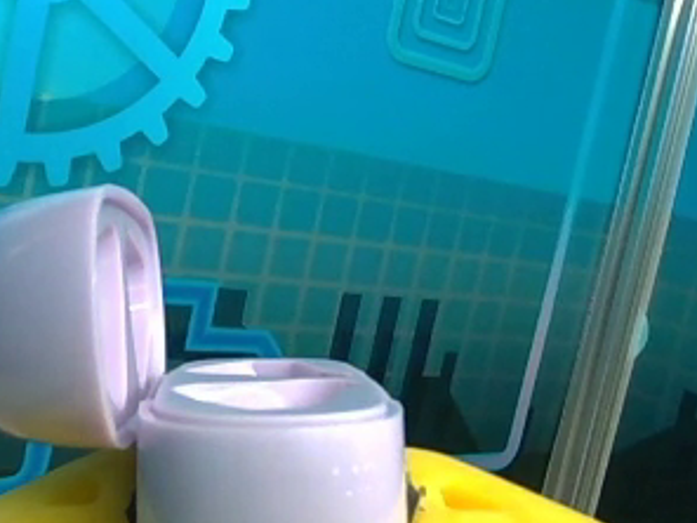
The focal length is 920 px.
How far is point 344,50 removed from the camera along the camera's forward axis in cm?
66.4

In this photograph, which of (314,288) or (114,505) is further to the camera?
(314,288)

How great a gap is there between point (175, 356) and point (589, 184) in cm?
43.9

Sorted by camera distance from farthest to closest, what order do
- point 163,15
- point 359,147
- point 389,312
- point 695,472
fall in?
point 695,472 → point 389,312 → point 359,147 → point 163,15

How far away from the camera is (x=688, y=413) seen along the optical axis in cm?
86.8

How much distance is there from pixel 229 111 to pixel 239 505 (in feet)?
1.863

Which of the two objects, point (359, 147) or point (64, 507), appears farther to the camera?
point (359, 147)

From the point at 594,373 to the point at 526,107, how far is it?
27.8cm

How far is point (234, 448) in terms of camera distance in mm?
68

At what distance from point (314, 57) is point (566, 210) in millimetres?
323

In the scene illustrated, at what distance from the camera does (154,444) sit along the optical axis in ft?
0.226

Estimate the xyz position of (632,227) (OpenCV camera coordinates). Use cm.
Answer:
(26.5, -3.4, 89.0)

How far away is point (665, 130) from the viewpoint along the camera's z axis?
2.870 ft

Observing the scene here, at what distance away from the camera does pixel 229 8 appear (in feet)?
1.958

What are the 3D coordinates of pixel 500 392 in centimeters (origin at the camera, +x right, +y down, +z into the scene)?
(13.6, 11.7, 86.6)

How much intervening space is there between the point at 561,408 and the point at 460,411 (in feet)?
0.459

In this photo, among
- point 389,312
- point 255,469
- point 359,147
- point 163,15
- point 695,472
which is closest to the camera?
point 255,469

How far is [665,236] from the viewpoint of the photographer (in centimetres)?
89.2

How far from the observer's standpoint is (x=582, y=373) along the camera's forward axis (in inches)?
36.22

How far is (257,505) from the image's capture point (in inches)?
2.62

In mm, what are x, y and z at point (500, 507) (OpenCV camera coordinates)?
(13, 21, 83)

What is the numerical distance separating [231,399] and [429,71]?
66.9cm

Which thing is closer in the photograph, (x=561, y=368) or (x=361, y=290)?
(x=361, y=290)
